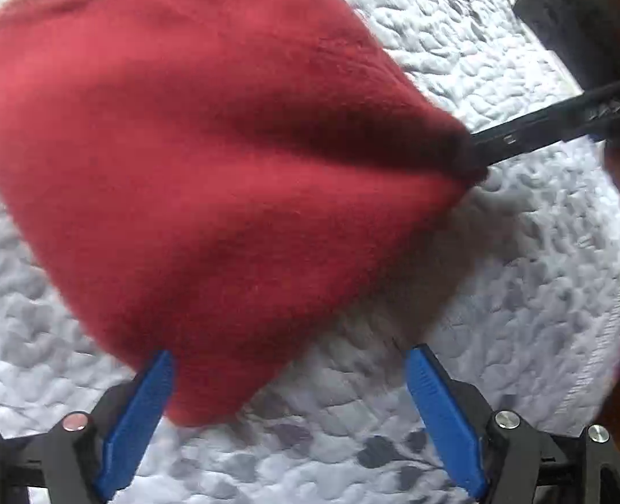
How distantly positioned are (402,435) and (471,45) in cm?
31.8

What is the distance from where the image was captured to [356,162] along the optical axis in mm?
175

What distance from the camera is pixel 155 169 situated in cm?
14.8

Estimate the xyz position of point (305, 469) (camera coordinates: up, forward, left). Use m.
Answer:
(-0.128, 0.181, 0.001)

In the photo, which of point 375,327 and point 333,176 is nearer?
point 333,176

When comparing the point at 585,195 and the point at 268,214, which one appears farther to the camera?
the point at 585,195

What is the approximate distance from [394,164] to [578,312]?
0.233 m

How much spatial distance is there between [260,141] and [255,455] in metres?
0.171

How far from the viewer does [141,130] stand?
148 millimetres

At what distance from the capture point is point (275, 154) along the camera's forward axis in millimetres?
164

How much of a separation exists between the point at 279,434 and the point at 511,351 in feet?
0.566

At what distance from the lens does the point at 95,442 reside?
6.4cm

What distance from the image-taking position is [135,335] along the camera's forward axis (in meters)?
0.144

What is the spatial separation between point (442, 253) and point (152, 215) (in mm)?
170

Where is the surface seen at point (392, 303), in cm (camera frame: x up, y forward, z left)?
(-3.0, 20.3, -4.9)

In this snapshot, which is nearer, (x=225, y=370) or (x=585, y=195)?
(x=225, y=370)

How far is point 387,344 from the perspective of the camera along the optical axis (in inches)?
7.85

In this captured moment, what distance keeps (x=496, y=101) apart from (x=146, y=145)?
266mm

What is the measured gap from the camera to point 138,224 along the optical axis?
0.470ft

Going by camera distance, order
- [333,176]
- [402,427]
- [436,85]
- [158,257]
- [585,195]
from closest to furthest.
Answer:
[158,257] < [333,176] < [402,427] < [436,85] < [585,195]

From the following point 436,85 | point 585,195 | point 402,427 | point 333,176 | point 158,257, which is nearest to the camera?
point 158,257

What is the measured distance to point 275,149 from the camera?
0.165 meters

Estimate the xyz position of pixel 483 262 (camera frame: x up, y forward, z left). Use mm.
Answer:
(-7, 221, -119)
